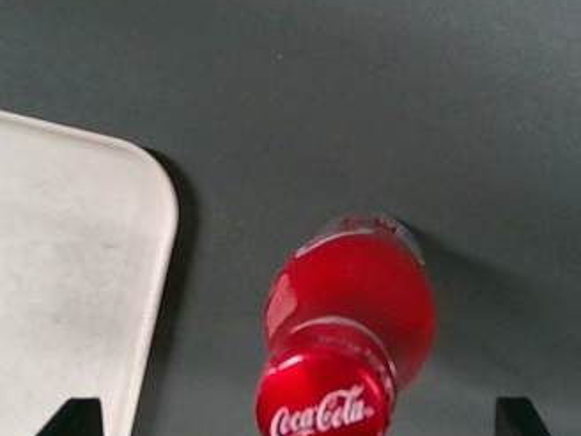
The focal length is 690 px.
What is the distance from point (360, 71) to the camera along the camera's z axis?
0.31 m

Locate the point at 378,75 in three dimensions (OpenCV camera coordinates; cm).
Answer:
(4.0, -6.5, 30.5)

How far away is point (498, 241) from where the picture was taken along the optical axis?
304mm

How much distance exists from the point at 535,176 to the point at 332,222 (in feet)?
0.31

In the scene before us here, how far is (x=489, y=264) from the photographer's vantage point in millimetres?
305

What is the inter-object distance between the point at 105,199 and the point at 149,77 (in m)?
0.06

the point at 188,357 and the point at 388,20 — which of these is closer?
the point at 388,20

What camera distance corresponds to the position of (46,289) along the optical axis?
1.092 feet

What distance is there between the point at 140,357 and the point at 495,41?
217mm

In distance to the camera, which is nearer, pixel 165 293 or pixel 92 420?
pixel 92 420

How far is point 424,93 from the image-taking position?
303 mm

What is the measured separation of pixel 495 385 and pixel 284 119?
0.15 meters

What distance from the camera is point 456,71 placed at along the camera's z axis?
30.0 cm

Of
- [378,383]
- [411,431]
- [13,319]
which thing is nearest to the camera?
[378,383]

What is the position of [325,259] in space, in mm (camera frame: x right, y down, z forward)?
(10, 12, 195)

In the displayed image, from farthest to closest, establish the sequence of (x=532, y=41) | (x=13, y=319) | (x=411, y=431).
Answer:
(x=13, y=319), (x=411, y=431), (x=532, y=41)

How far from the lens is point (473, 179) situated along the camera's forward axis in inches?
11.94

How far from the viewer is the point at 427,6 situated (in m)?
0.30

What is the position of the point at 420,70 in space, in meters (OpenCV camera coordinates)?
(0.059, -0.067, 0.303)

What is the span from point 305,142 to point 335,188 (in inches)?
0.99

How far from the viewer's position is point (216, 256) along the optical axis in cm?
32.2

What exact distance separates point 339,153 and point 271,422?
0.19 meters

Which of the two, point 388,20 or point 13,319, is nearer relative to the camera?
point 388,20
